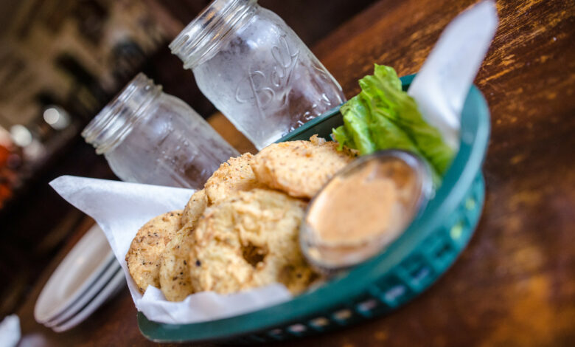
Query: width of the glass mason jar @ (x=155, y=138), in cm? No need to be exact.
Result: 8 centimetres
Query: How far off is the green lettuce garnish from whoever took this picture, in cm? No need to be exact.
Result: 37 centimetres
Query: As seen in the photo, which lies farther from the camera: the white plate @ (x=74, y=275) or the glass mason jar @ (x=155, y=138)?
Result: The white plate
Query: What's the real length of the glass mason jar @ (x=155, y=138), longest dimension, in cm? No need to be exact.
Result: 13 centimetres
